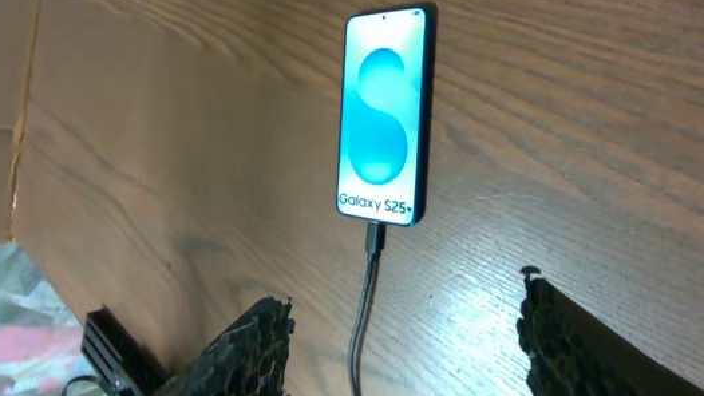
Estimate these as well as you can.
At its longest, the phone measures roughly 158 millimeters.
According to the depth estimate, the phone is 320 millimeters from the camera.
